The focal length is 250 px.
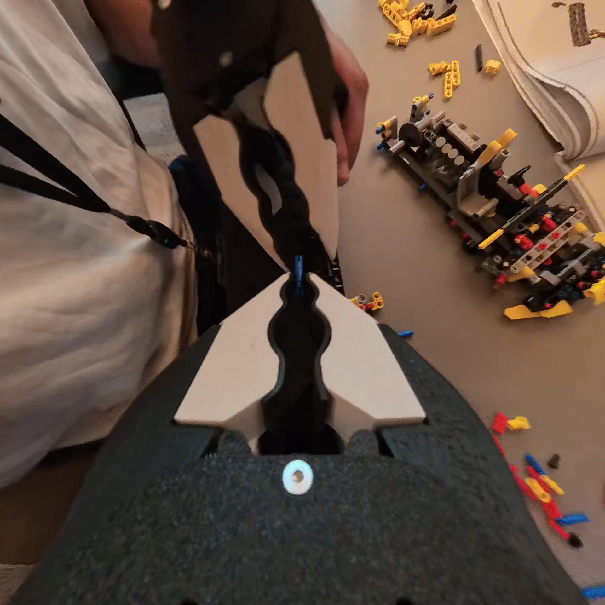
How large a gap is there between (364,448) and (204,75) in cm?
18.2

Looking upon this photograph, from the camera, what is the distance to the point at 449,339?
24.0cm

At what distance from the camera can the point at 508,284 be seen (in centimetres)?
24.4

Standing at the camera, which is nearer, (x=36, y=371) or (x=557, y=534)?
(x=36, y=371)

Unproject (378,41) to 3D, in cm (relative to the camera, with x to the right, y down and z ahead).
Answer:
(9.1, -30.9, 30.1)

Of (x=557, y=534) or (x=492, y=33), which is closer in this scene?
(x=557, y=534)

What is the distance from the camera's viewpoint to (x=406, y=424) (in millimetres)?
63

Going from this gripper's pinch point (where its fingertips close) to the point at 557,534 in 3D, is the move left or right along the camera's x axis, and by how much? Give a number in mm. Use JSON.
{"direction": "right", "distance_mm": 209}

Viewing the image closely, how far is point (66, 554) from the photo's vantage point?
43 mm

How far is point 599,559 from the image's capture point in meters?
0.20

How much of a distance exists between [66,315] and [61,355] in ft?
0.10

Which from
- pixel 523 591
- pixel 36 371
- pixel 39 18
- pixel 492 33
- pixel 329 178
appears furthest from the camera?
pixel 492 33

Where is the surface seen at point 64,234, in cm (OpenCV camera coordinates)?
(-17.9, -5.1, 19.1)

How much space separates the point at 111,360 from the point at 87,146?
0.18m

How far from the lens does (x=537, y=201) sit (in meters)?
0.21

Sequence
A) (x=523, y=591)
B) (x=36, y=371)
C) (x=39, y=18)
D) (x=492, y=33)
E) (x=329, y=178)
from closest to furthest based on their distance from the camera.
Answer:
(x=523, y=591), (x=329, y=178), (x=36, y=371), (x=39, y=18), (x=492, y=33)

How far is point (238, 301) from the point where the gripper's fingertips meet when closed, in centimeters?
10.6

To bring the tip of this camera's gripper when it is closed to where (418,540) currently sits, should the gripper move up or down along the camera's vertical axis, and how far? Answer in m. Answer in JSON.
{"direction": "down", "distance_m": 0.054}

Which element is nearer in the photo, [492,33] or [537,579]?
[537,579]

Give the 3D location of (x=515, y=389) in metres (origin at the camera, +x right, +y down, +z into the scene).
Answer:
(0.192, 0.078, 0.228)

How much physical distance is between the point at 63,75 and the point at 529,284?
1.404 ft

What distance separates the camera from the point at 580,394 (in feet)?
0.73

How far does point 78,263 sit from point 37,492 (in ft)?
0.81

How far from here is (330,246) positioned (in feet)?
0.50

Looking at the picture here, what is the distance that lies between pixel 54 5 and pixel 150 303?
0.865ft

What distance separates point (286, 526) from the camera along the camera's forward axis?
0.04 meters

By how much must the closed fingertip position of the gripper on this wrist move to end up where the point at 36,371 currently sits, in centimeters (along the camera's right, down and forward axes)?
(-17.7, 6.2, 1.7)
